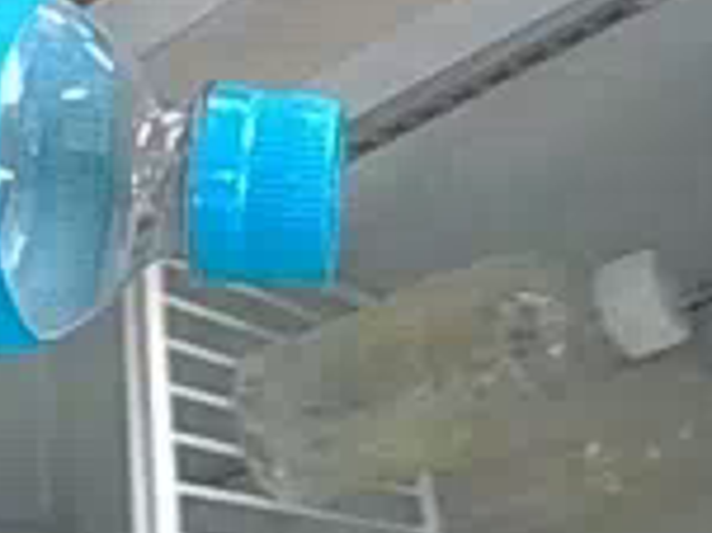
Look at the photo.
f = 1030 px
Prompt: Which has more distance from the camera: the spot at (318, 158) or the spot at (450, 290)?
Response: the spot at (450, 290)

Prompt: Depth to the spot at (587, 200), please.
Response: approx. 17.8 inches

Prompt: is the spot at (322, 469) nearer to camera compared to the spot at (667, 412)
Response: yes

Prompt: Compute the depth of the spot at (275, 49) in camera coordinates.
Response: approx. 12.8 inches

